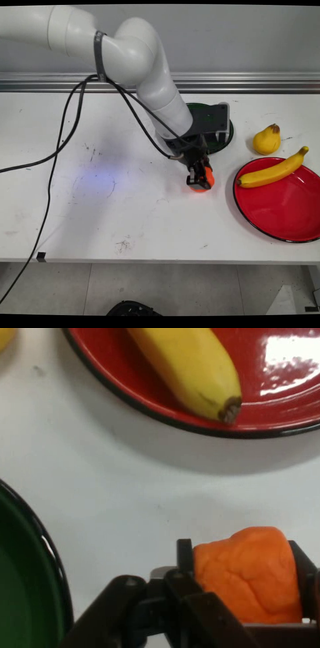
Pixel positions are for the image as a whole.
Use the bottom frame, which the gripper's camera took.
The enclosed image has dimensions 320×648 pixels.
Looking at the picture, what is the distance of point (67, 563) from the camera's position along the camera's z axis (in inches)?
9.90

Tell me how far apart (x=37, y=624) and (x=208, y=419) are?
155mm

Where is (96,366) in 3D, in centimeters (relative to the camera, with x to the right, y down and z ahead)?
(-3.7, -7.1, 23.7)

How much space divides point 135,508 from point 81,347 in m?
0.10

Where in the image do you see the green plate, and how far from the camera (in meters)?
(4, 574), 0.246 meters

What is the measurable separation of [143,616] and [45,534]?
0.12 meters

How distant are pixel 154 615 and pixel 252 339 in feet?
0.65

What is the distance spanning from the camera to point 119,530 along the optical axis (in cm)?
25.2

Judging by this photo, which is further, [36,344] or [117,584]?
[36,344]

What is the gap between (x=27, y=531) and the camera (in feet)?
0.75

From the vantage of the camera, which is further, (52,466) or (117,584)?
(52,466)

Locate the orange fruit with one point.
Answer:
(250,573)

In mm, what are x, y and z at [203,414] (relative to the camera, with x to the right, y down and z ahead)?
(25, -42, 227)

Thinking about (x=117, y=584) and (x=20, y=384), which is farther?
(x=20, y=384)

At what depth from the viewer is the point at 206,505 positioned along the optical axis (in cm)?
25.0

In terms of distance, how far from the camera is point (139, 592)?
0.13 meters

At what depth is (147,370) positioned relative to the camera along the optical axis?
25.2 centimetres

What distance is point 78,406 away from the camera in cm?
26.7

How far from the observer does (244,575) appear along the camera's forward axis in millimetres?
149
